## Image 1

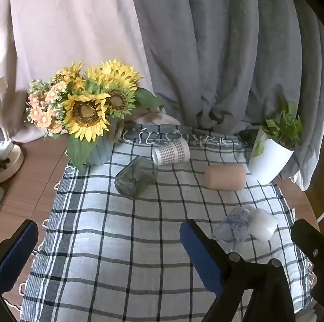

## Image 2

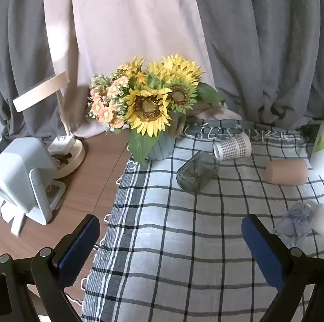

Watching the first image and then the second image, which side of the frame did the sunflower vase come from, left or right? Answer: left
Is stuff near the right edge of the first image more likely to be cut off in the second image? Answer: yes
